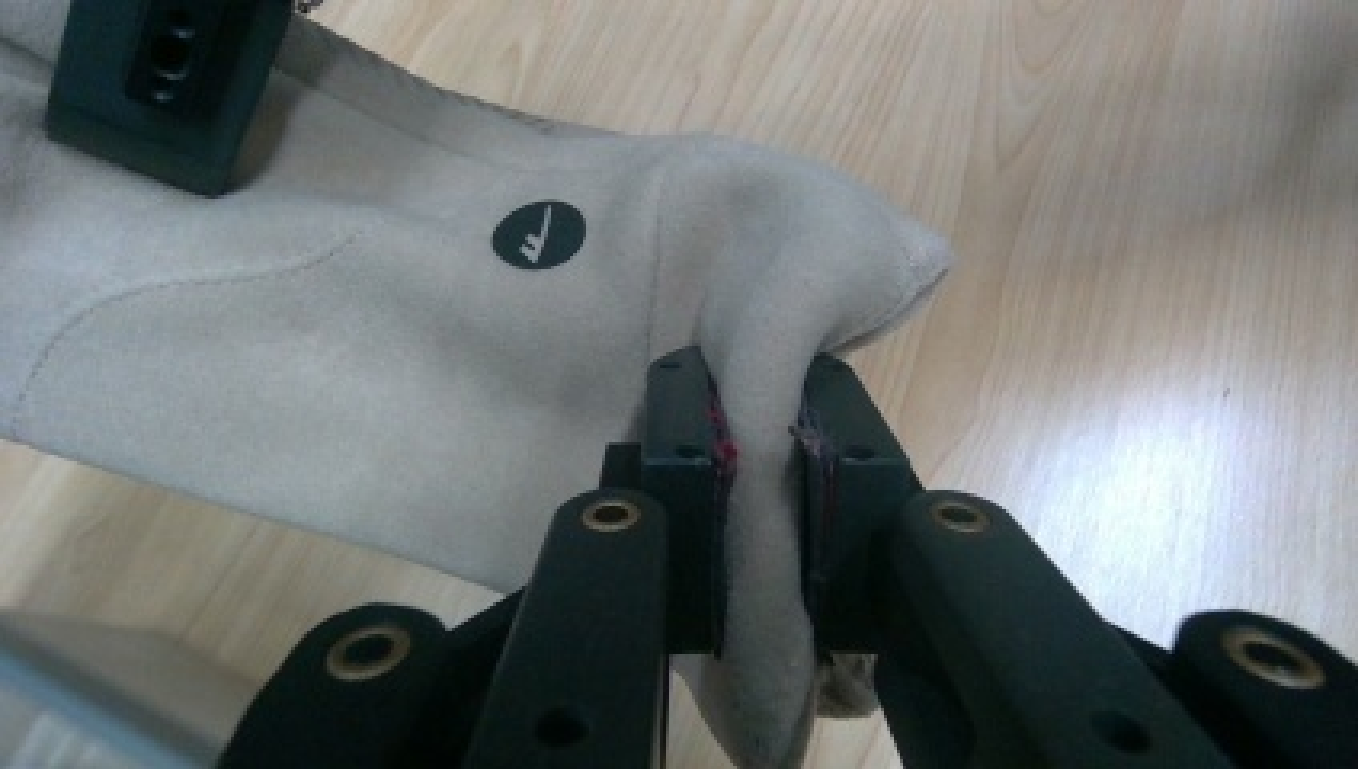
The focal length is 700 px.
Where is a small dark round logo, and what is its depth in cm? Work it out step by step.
Location: (539, 232)
Edges: (494, 235), (584, 235)
Span in the image = 584 − 494 = 90 px
Real span ≈ 1.8 cm
Distance from the camera = focal length × real span ÷ span in the image = 700 × 1.8 ÷ 90 = 14.0 cm
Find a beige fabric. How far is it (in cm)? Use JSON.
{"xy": [286, 347], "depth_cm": 12.1}
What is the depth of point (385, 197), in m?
0.14
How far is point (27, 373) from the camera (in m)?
0.12
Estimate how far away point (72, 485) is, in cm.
27.9
